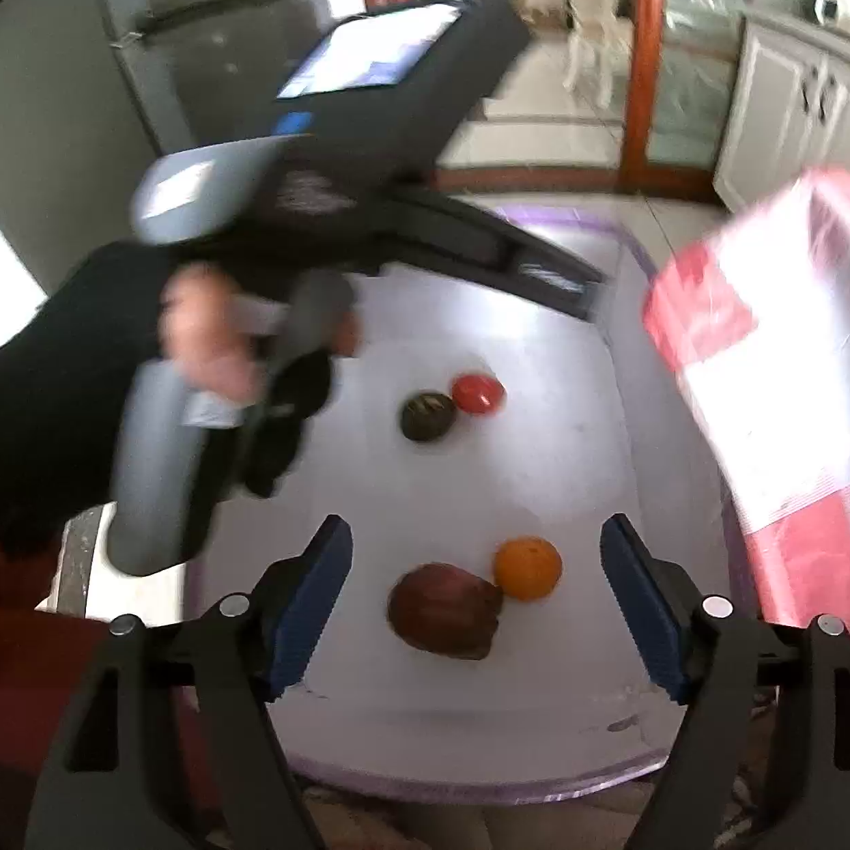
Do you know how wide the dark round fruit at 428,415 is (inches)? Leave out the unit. 1.8
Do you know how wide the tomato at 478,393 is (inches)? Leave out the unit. 1.7
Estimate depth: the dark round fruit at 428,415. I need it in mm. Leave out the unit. 319
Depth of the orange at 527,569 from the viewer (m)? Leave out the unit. 0.253
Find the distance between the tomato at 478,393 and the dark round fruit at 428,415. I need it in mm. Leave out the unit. 42
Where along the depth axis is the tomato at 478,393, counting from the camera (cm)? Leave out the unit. 32.4
